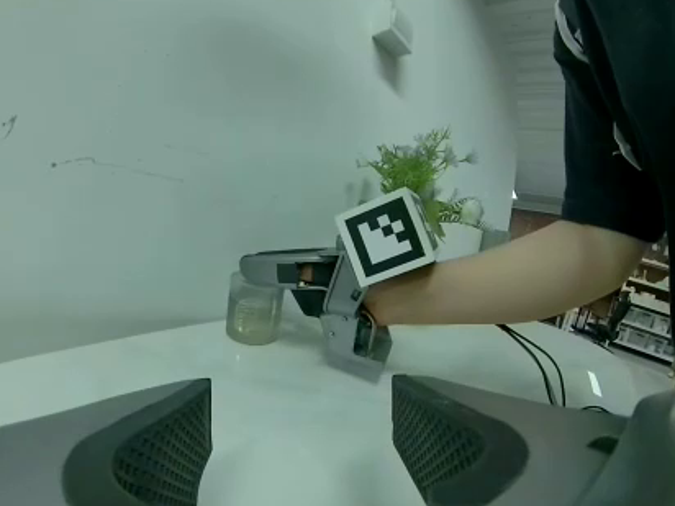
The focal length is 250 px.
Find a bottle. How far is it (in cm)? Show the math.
Location: (254, 308)
Opposite edges: (228, 308), (280, 314)
Size in the image = sqrt((280 - 228)^2 + (314 - 308)^2) = 52 px
True size ≈ 6.1 cm
Distance from the camera = focal length * true size / size in the image = 250 * 6.1 / 52 = 29.3 cm
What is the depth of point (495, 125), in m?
1.003
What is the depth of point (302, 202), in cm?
37.6
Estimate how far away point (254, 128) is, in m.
0.305
